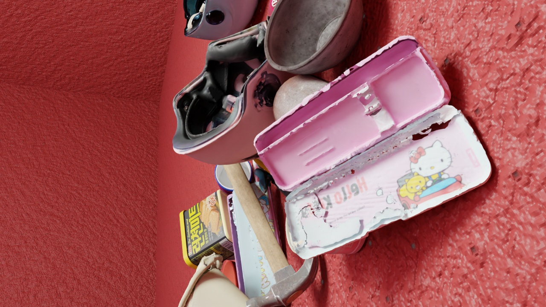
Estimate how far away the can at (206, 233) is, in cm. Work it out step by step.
Edges: (217, 190), (226, 259)
Actual size ≈ 13.8 cm
Apparent size = √((226 - 217)² + (259 - 190)²) = 70 px
Focal length ≈ 390 px
Distance from the camera = focal length × actual size / apparent size = 390 × 13.8 / 70 = 76.9 cm
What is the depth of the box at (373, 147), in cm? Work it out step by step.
Edges: (287, 241), (478, 136)
Actual size ≈ 21.2 cm
Apparent size = √((478 - 287)² + (241 - 136)²) = 218 px
Distance from the camera = focal length × actual size / apparent size = 390 × 21.2 / 218 = 37.9 cm
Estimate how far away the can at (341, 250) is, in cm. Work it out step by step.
Edges: (285, 228), (362, 247)
Actual size ≈ 9.4 cm
Apparent size = √((362 - 285)² + (247 - 228)²) = 79 px
Distance from the camera = focal length × actual size / apparent size = 390 × 9.4 / 79 = 46.4 cm
